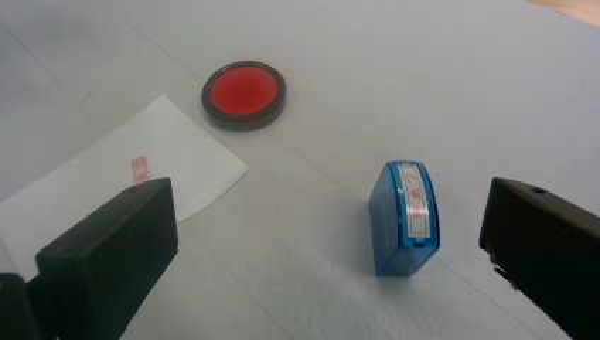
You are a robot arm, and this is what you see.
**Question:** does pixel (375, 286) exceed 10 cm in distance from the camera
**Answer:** Yep

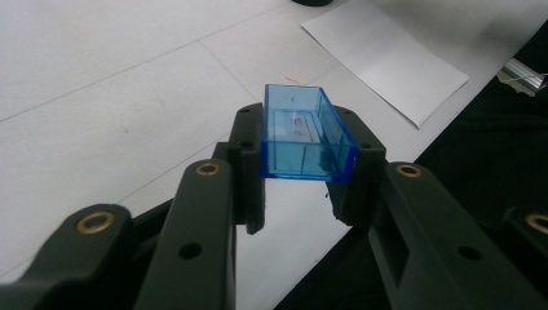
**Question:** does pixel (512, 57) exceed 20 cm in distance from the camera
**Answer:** Yep

